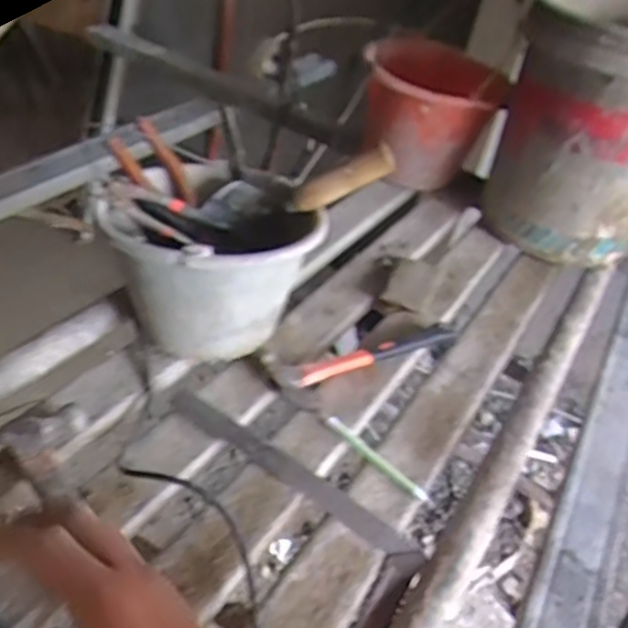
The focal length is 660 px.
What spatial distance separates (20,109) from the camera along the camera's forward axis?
92.77 inches

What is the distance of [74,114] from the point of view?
2.30 m

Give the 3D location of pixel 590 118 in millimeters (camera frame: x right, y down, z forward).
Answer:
(394, -278, 935)

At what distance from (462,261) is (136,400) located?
57.0 cm

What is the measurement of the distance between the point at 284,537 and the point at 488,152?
1145 millimetres

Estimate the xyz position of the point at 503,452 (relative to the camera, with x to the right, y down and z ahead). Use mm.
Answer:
(205, 150, 710)

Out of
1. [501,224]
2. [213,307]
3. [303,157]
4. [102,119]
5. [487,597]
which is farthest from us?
[102,119]

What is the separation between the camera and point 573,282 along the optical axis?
3.348 feet

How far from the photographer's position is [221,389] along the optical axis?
73.9 centimetres

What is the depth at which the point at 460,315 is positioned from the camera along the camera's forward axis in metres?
0.91

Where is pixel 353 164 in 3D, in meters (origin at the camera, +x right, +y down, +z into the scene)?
(0.043, -0.162, 0.714)

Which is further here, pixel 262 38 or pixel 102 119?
pixel 102 119

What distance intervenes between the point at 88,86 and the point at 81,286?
0.71 meters

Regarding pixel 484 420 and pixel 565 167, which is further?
pixel 484 420

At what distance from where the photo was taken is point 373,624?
0.56 metres

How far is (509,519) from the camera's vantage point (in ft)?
5.90

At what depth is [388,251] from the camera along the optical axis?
1.02m

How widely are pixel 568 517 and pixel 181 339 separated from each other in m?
0.48

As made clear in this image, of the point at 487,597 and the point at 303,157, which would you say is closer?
the point at 487,597

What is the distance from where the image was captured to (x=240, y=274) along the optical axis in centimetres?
66.3

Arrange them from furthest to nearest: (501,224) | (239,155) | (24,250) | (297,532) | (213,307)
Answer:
(24,250) > (501,224) > (239,155) > (213,307) > (297,532)

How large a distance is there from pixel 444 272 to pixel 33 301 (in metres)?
1.57

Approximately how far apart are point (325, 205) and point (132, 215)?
214 mm
